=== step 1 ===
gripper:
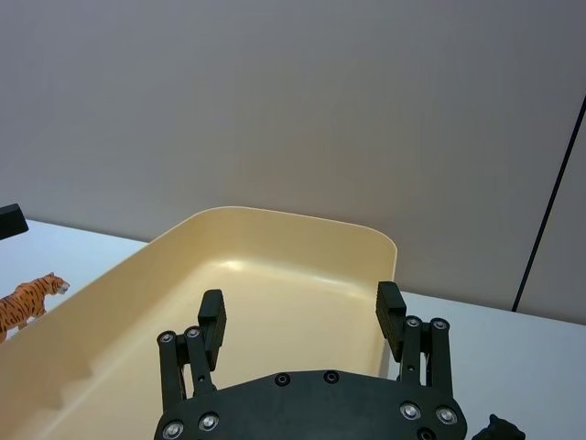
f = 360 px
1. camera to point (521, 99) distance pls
33.8 cm
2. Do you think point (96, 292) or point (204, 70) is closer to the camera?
Point (96, 292)
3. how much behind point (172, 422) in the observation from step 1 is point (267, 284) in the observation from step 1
35.4 cm
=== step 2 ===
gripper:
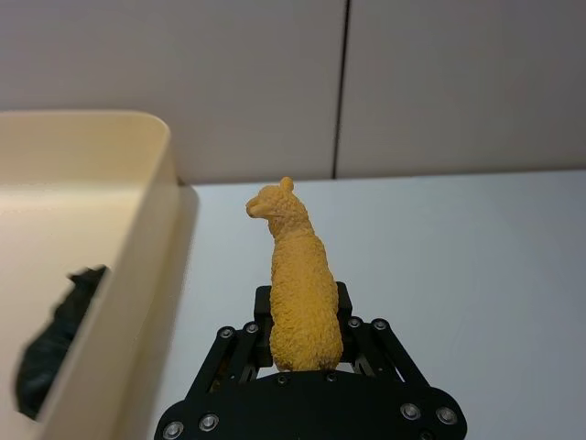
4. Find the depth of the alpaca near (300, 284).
15.0 cm
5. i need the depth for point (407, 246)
31.6 cm
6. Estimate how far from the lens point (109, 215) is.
33.7 cm
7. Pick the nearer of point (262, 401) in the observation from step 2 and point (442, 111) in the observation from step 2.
Point (262, 401) in the observation from step 2
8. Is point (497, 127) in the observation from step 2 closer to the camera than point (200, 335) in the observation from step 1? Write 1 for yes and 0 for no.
0
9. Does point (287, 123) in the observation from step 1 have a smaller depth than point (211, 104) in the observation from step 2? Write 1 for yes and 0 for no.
0
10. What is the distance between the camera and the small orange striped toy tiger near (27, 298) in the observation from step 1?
35.4 cm
